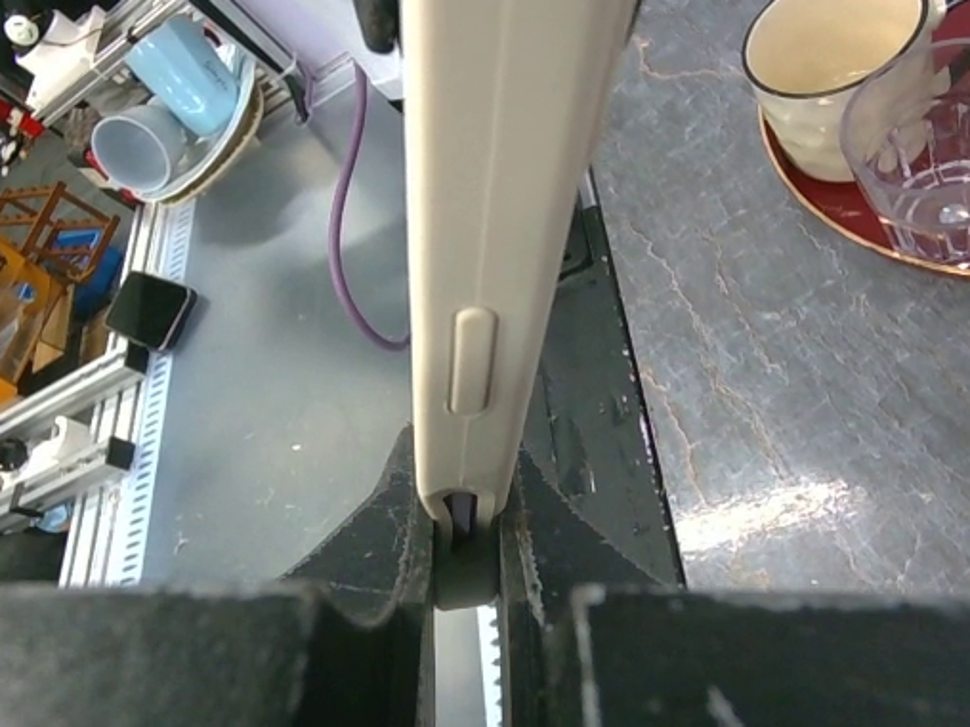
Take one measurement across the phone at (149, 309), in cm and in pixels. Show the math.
Physical span ≈ 7.4 cm
Edges: (134, 342), (165, 279)
Apparent span = √((165 - 134)² + (342 - 279)²) = 70 px
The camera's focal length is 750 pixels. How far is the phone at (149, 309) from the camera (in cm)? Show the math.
Depth = focal length × physical span / apparent span = 750 × 7.4 / 70 = 79.3 cm
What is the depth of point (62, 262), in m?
2.690
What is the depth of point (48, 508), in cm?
77.5
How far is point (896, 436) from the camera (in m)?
0.372
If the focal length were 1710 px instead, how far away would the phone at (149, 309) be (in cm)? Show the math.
Depth = focal length × physical span / apparent span = 1710 × 7.4 / 70 = 180.8 cm
